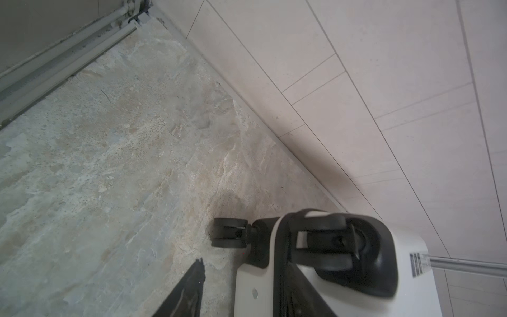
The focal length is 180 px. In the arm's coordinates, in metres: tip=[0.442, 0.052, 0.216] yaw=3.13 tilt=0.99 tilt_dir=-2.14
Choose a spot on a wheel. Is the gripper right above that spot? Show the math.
Wheel: at (230, 233)
Spot straight below the gripper: (151, 247)
Gap right in the image ≈ 0.099 m
Gap up in the image ≈ 0.016 m
Image right, in the arm's axes = (cos(yaw), sin(yaw)) = (cos(3.13), sin(3.13)) = (-1.000, 0.012)
Image up, in the arm's axes = (-sin(yaw), cos(yaw)) = (-0.012, -1.000)
Move = gap right * image right + gap up * image up = 0.099 * (-1.000, 0.012) + 0.016 * (-0.012, -1.000) = (-0.099, -0.015) m
Goal = tip + move = (0.442, 0.052) + (-0.099, -0.015) = (0.343, 0.037) m
Distance to move = sqrt((-0.099)^2 + (-0.015)^2) = 0.100 m
Lined up (within 0.02 m)? 0.100 >= 0.02, so no
